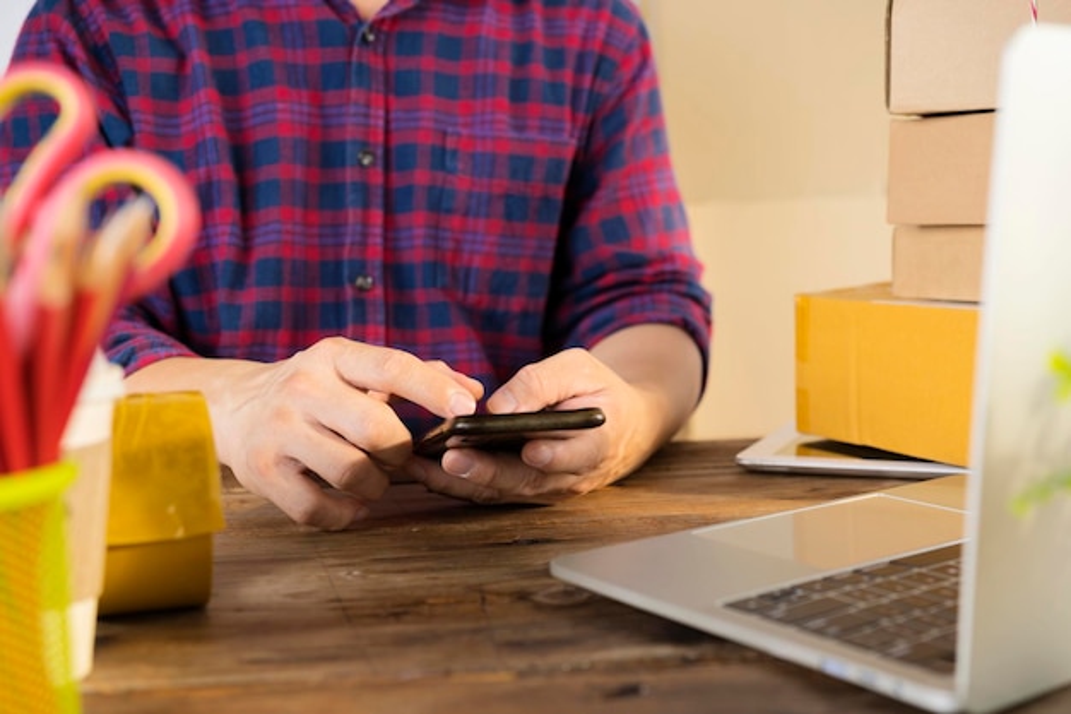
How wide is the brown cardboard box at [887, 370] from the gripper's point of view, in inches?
6.3 inches.

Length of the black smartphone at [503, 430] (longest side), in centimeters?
13.0 centimeters.

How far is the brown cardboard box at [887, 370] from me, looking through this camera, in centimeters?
151.5 centimeters.

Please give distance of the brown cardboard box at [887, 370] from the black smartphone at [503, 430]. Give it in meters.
0.426 meters.

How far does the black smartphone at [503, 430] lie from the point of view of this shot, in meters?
1.231 meters.

